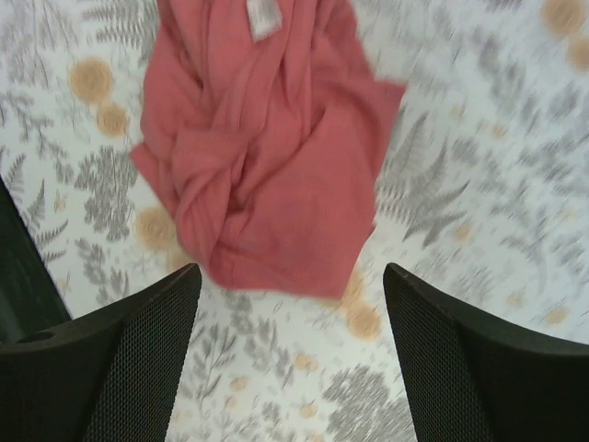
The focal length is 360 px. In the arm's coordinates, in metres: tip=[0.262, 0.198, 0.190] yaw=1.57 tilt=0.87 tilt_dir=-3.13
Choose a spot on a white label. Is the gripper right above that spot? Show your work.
White label: at (264, 13)
Spot straight below the gripper: (294, 247)
Offset right in the picture ≈ -0.022 m
Offset up in the picture ≈ 0.166 m
Picture right, in the arm's axes = (cos(yaw), sin(yaw)) = (cos(1.57), sin(1.57)) = (0.001, 1.000)
Picture up, in the arm's axes = (-sin(yaw), cos(yaw)) = (-1.000, 0.001)
Move = offset right × picture right + offset up × picture up = -0.022 × (0.001, 1.000) + 0.166 × (-1.000, 0.001) = (-0.166, -0.022) m
Target = tip + move = (0.262, 0.198) + (-0.166, -0.022) = (0.096, 0.176) m
Length of the move = √((-0.166)² + (-0.022)²) = 0.167 m
Lined up (within 0.02 m)? 0.167 ≥ 0.02, so no
